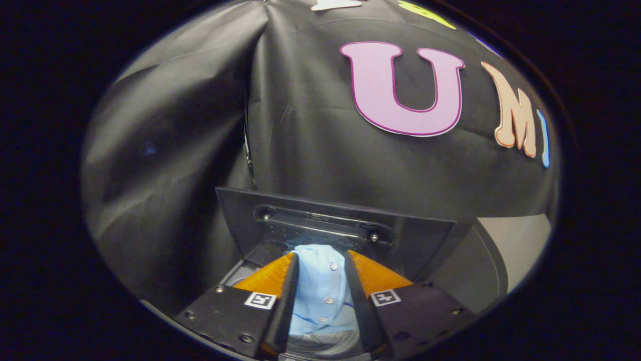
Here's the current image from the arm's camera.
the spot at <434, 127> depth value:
11.5 inches
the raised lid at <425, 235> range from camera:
6.5 inches
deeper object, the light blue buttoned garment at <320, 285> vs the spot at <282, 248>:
the spot at <282, 248>
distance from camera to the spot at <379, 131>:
13.7 inches
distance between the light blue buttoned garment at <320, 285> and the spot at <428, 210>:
15.6 inches
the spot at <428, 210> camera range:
15.0 inches
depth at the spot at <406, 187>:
15.1 inches
